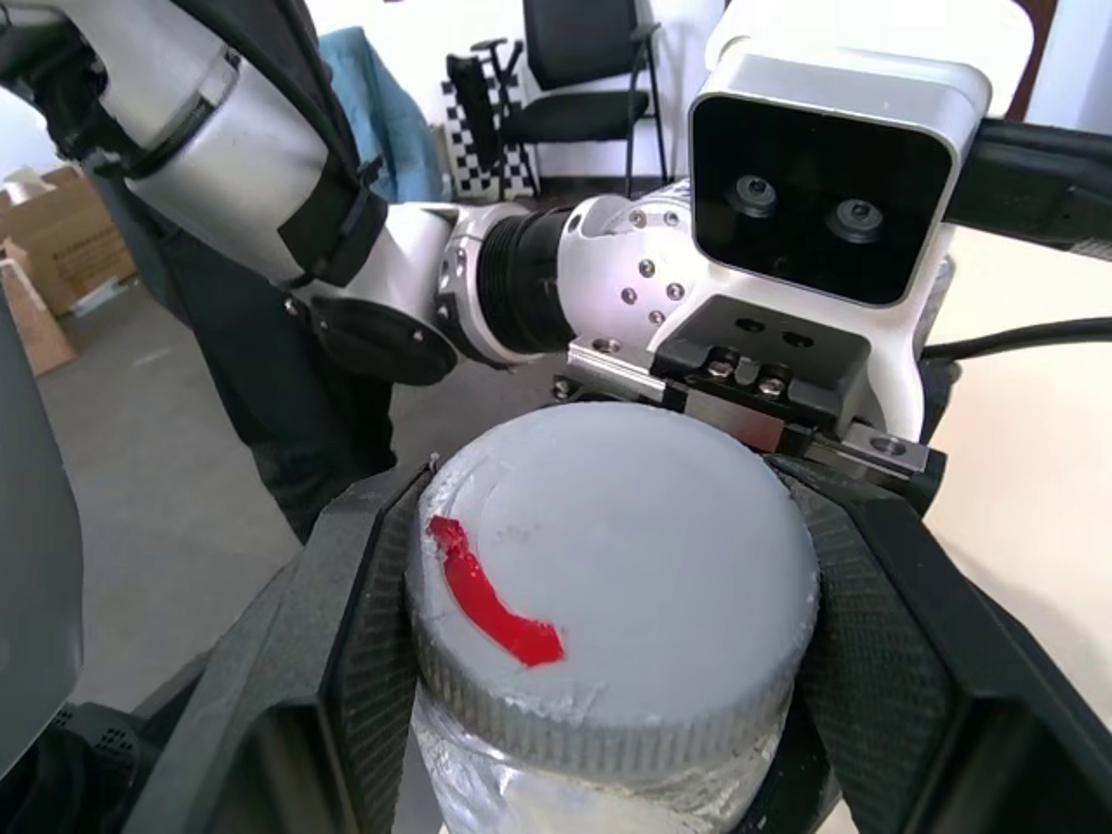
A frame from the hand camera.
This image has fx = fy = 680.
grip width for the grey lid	45 millimetres
